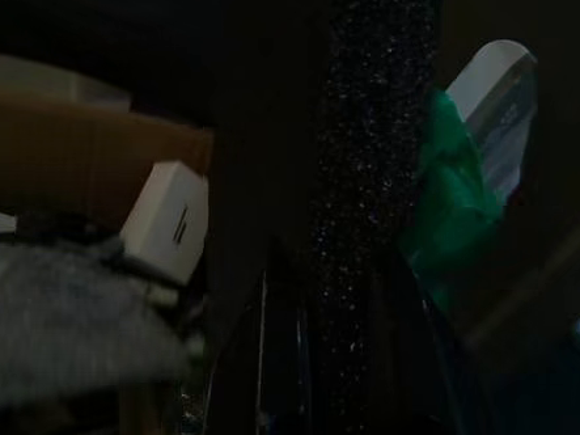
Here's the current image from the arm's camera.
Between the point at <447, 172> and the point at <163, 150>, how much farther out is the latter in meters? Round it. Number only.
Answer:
0.42
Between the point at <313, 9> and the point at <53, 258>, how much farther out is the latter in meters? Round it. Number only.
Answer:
0.25
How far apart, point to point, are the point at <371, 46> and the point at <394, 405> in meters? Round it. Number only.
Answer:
0.05
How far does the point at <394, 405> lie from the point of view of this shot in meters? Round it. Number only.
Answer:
0.07
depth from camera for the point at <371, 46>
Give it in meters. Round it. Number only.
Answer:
0.08
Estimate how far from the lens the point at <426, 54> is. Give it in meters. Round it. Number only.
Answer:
0.08
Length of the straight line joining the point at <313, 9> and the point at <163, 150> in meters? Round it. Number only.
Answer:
0.46
